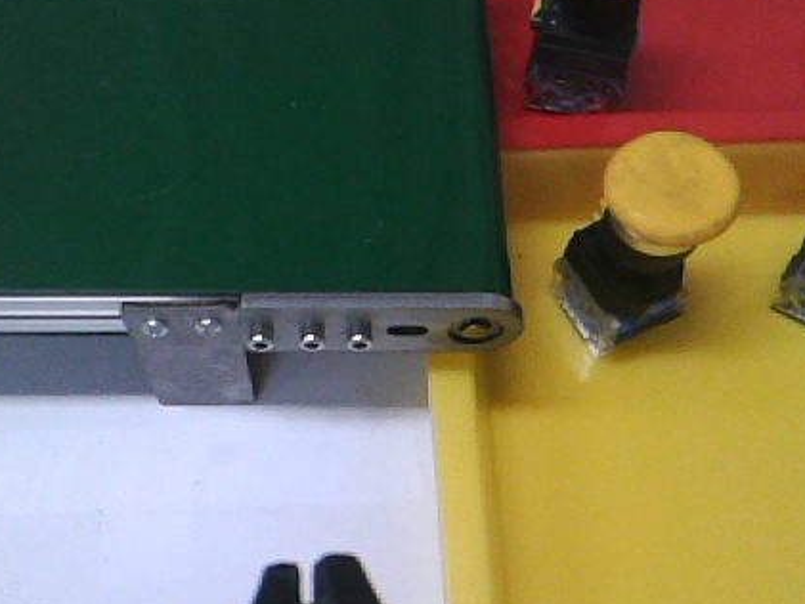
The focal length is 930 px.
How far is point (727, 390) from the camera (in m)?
0.321
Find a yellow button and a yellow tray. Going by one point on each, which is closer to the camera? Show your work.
Yellow button: at (668, 184), depth ~ 26.6 cm
Yellow tray: at (681, 515), depth ~ 30.3 cm
Depths: 26.6 < 30.3
Answer: yellow button
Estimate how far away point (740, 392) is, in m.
0.321
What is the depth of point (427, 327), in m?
0.270
